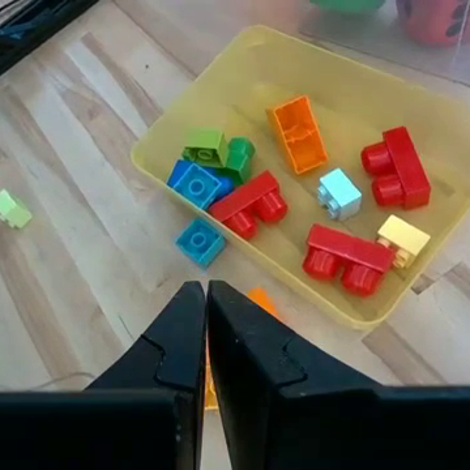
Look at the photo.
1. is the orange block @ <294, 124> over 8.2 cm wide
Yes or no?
No
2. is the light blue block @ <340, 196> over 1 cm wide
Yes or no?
Yes
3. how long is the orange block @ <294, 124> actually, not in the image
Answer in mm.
63 mm
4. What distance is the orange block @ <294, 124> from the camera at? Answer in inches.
15.1 in
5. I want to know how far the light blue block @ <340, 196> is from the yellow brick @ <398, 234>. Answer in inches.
2.1 in
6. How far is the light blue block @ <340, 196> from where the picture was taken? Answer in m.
0.350 m
